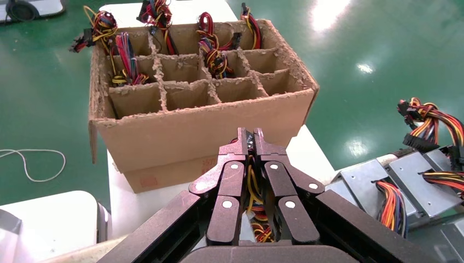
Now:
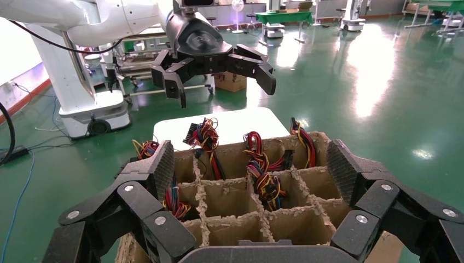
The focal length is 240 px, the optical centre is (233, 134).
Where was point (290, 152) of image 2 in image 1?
[237, 34]
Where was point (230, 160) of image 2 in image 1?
[183, 40]
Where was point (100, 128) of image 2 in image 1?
[25, 13]
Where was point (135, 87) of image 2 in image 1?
out of view
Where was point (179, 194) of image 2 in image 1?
[137, 65]
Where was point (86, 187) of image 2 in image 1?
[24, 81]
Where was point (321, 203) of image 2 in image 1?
[258, 75]
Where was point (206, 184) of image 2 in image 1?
[162, 57]
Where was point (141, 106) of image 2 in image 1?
out of view
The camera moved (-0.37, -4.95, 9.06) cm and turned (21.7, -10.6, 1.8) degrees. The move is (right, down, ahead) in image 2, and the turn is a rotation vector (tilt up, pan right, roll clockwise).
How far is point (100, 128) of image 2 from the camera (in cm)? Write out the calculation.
Match in image 1: (25, 13)
Lens distortion: small
Corrected for the turn = (25, 13) rotated by (-21.7, 10.6, -1.8) degrees = (105, 125)
Parallax in x = 105 - 100 = 5 px, too small to triangulate
Depth ≈ 237.7 cm
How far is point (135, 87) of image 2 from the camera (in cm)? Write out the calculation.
Match in image 1: out of view, so can't triangulate
Depth ≈ 347.1 cm
